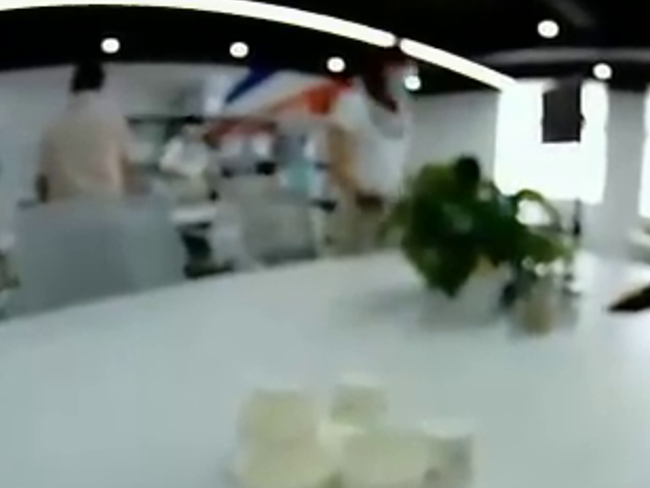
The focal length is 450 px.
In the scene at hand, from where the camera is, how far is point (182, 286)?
1.150 meters

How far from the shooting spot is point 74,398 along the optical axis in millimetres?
535

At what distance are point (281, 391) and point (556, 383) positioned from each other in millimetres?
433

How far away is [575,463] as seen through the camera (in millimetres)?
392

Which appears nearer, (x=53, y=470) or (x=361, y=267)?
(x=53, y=470)

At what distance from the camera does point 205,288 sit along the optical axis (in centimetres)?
111.3

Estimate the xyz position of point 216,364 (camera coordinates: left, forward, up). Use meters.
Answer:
(0.170, 0.662, -0.181)

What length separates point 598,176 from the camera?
439.5 centimetres

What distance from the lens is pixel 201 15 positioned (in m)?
4.654

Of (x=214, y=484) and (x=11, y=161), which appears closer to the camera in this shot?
(x=214, y=484)

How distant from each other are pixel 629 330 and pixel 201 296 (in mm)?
1001

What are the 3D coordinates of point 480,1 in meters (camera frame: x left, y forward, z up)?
(-1.393, 3.633, 2.369)

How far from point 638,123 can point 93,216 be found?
5145 millimetres

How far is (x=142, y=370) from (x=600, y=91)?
17.941 ft

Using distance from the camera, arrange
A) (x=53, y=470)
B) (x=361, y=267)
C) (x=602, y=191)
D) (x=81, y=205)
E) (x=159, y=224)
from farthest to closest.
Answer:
(x=602, y=191) → (x=361, y=267) → (x=159, y=224) → (x=81, y=205) → (x=53, y=470)

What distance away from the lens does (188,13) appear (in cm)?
456.9

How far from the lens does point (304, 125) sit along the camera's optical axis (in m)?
5.352
